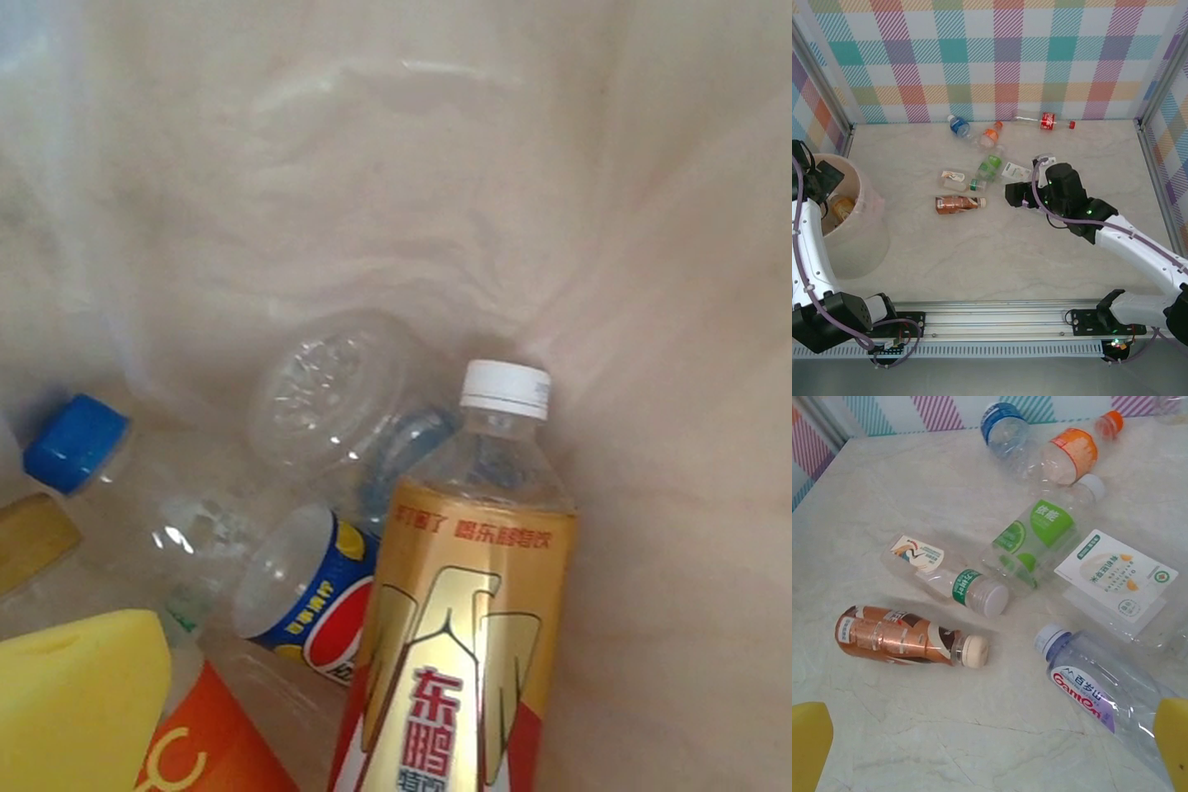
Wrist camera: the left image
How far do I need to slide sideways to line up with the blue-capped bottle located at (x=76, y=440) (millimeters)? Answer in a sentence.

The left-right offset of the blue-capped bottle located at (x=76, y=440) with respect to the end effector is 129 mm left.

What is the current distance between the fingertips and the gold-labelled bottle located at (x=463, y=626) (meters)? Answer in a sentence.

The Euclidean distance from the gripper fingertips to the gold-labelled bottle located at (x=463, y=626) is 0.10 m.

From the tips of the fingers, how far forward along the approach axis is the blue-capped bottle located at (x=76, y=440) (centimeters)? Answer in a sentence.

Only counting the approach direction, the blue-capped bottle located at (x=76, y=440) is forward of the fingertip plane by 11 cm.

